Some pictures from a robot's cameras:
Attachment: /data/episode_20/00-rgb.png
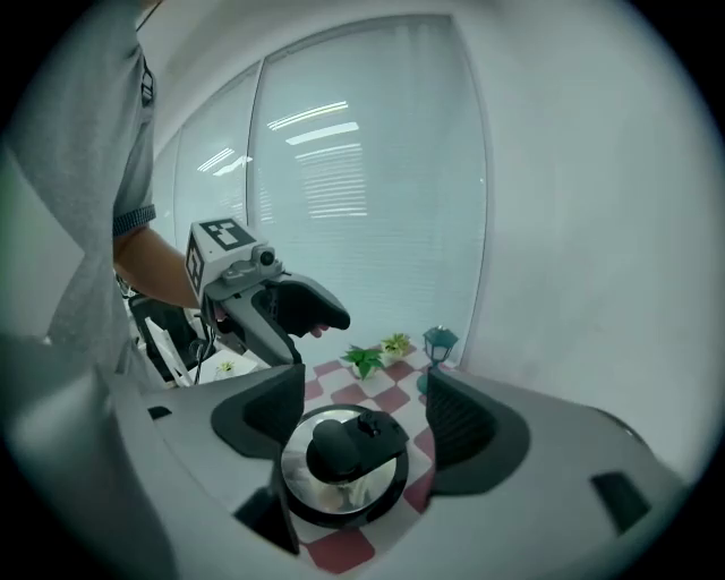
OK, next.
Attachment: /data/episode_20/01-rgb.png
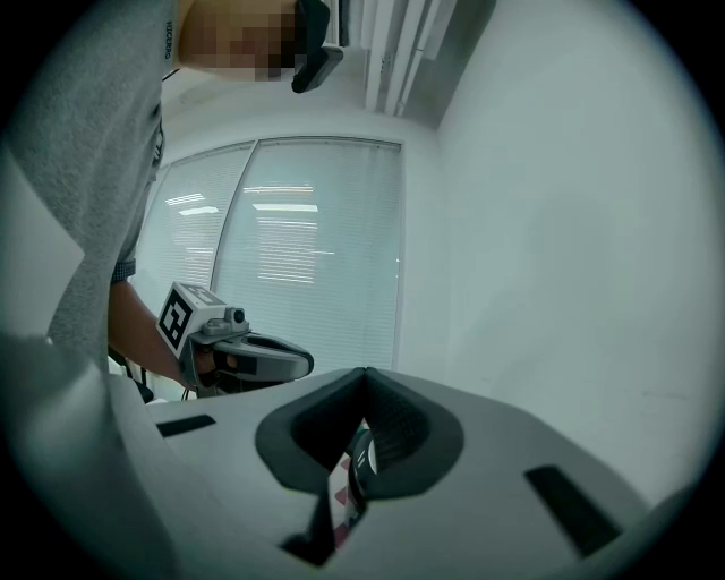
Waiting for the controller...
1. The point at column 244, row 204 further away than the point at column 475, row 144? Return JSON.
{"estimate": true}
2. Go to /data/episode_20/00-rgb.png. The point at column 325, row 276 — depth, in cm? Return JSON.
{"estimate_cm": 74.2}
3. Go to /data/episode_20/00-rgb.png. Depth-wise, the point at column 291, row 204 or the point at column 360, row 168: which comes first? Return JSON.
{"estimate": "point at column 360, row 168"}
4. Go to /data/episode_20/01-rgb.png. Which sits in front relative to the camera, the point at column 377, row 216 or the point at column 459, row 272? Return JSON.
{"estimate": "point at column 459, row 272"}
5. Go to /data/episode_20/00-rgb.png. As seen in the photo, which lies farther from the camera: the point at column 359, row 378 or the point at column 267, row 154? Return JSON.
{"estimate": "point at column 267, row 154"}
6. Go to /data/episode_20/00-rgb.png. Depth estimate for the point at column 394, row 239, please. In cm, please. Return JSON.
{"estimate_cm": 62.8}
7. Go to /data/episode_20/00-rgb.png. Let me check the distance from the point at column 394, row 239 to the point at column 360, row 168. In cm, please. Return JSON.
{"estimate_cm": 31.1}
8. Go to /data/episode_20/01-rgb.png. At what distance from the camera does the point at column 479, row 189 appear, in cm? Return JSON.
{"estimate_cm": 63.5}
